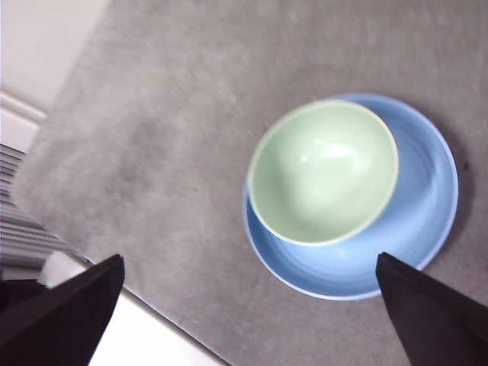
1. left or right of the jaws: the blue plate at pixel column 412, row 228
Right.
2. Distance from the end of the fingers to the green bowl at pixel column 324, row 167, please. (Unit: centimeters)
Around 25.7 centimeters.
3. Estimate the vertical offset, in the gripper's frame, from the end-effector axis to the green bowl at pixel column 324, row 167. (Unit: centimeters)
4.5 centimeters down.
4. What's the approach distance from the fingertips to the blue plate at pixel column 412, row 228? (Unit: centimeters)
Around 16.4 centimeters.
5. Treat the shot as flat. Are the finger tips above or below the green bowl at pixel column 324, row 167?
Below.
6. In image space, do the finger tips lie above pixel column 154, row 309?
Yes.
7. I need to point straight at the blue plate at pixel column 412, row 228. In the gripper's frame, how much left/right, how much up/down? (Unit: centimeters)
14.3 centimeters right and 7.6 centimeters down.
